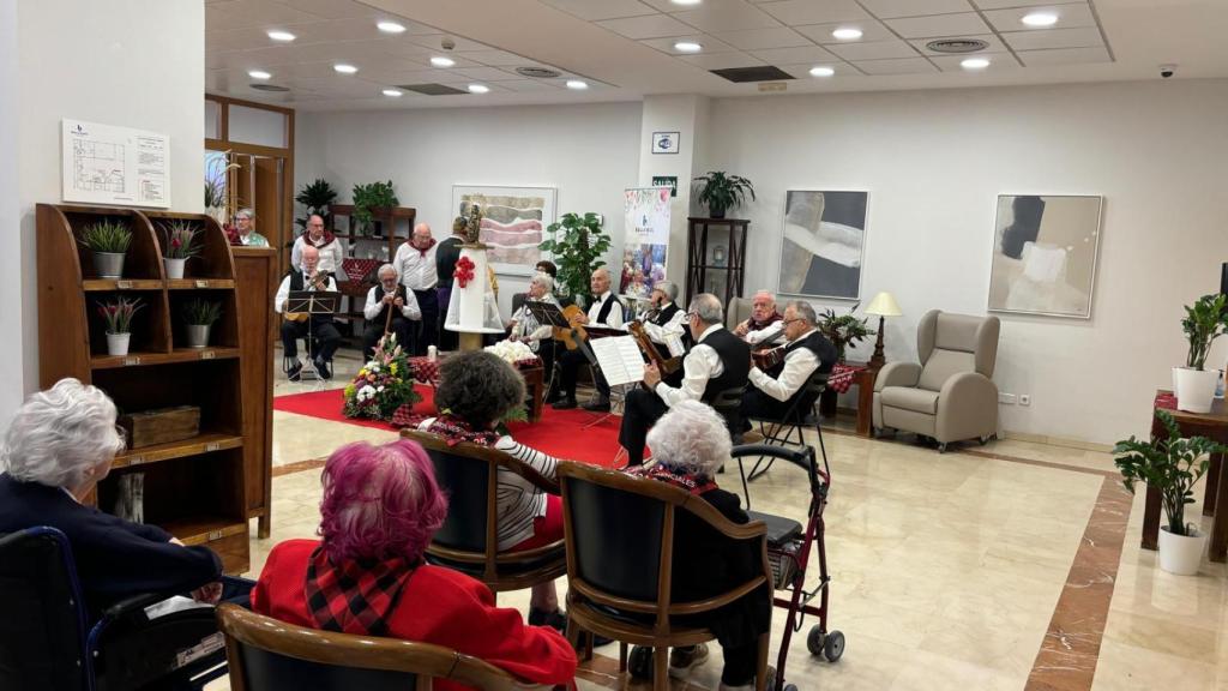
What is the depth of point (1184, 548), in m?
4.680
